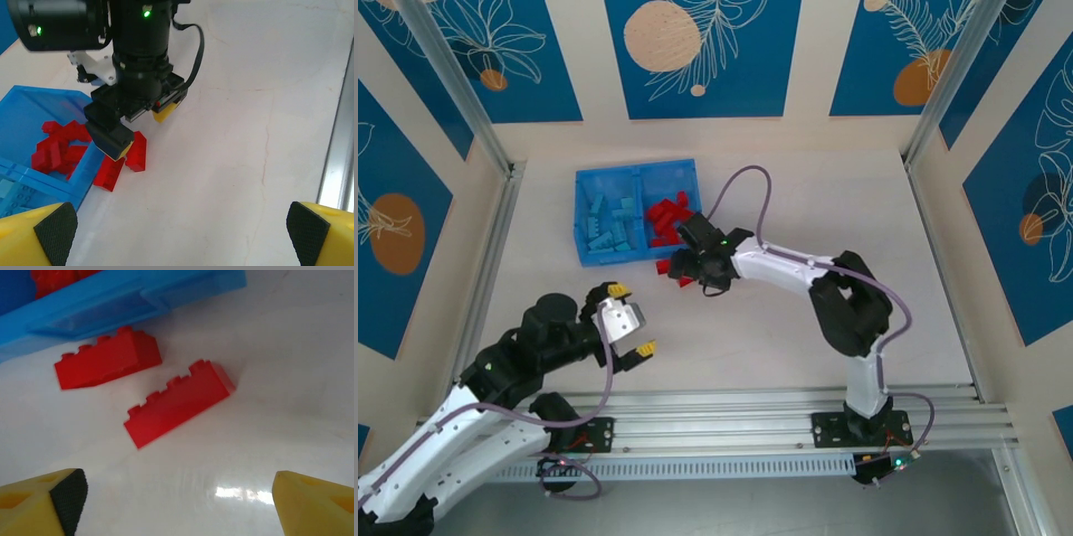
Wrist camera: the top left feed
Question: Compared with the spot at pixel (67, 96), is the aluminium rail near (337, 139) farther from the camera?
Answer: No.

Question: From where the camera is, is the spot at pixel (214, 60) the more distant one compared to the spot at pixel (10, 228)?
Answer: Yes.

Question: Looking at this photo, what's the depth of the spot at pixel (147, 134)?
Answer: Around 41.0 cm.

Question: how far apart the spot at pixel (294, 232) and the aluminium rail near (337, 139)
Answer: Around 27.5 cm.

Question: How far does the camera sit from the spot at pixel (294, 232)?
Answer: Around 8.9 cm.

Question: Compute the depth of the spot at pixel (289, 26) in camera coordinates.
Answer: Around 44.0 cm.

